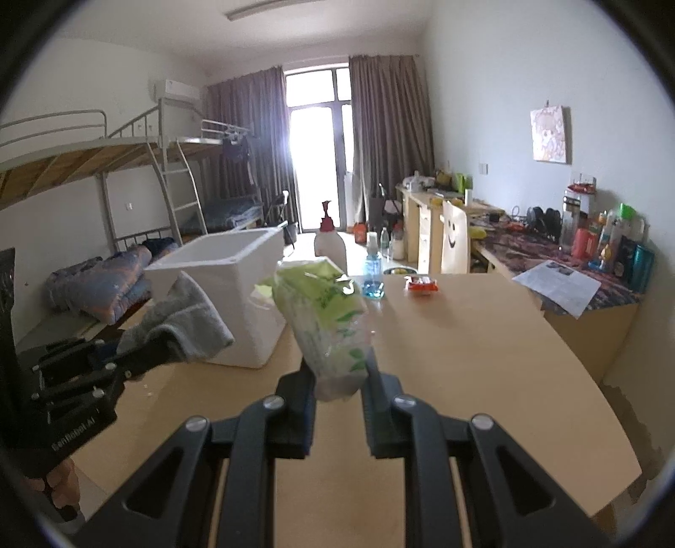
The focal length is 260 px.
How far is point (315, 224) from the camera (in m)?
3.833
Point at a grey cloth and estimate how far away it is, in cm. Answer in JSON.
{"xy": [186, 315], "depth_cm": 15.8}
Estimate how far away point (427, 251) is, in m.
1.719
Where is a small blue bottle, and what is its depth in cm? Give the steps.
Position in the image: (373, 286)
Edges: (373, 232), (373, 299)
Span in pixels = 299 - 232 = 67 px
Physical span ~ 13.1 cm
Distance from the camera = focal length * physical span / span in pixels = 260 * 13.1 / 67 = 50.8 cm
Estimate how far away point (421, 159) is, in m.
3.080
